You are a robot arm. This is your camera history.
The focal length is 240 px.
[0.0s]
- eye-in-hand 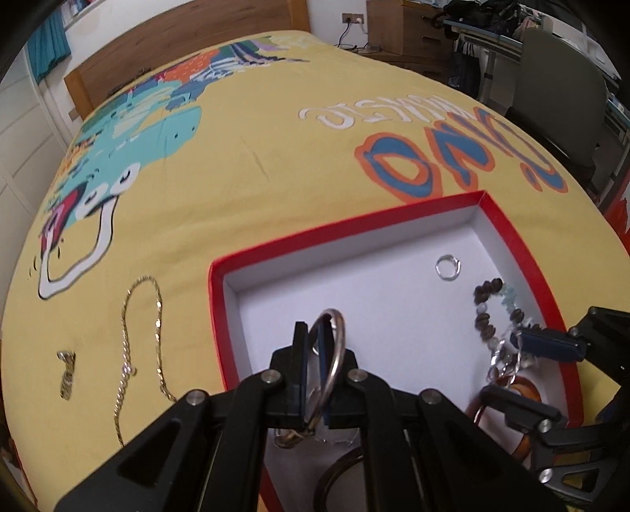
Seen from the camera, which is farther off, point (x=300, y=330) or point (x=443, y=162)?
Point (x=443, y=162)
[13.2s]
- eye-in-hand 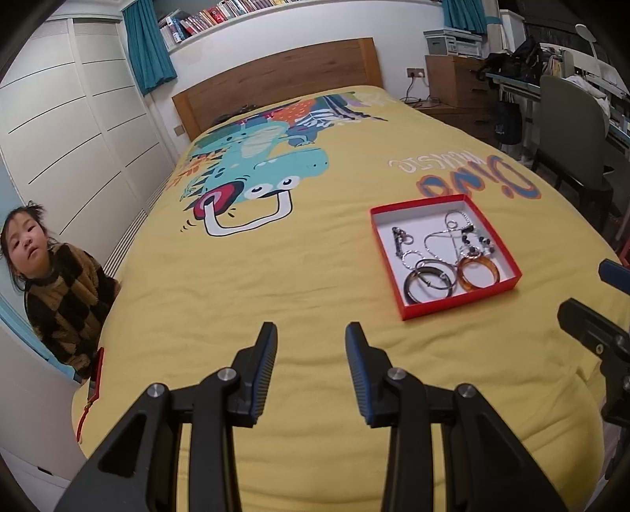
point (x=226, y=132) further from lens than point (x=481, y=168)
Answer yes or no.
Yes
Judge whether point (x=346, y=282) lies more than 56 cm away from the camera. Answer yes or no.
No
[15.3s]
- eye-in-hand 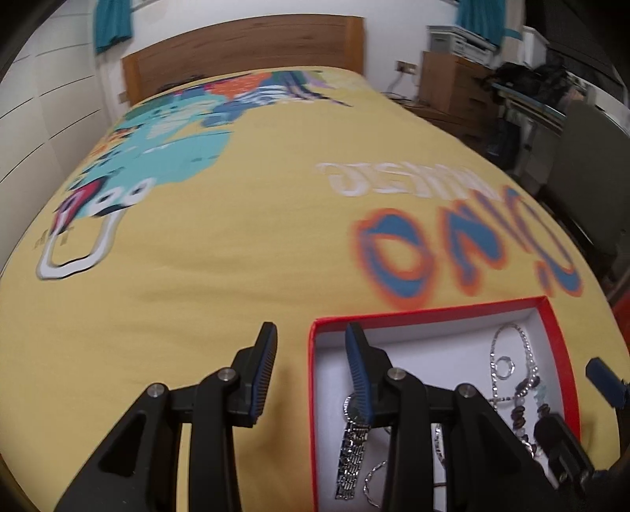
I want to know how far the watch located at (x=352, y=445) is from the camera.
10.7 cm
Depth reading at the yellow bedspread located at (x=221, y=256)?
20.2 cm
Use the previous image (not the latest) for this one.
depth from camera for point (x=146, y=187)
130.1 cm
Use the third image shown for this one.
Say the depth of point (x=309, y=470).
10.3 cm
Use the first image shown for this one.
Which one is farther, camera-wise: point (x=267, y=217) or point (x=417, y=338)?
Point (x=267, y=217)
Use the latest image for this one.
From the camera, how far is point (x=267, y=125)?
48.2 cm
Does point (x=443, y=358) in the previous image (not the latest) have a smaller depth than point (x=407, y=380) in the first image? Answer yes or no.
No
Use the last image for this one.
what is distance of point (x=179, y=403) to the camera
6.6 cm
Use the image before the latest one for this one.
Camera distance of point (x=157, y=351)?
37.2 cm
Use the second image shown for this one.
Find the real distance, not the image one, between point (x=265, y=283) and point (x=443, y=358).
30.6 cm
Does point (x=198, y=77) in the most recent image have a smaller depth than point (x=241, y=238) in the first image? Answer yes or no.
No
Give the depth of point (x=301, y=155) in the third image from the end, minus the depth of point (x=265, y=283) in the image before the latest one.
-18.6 cm
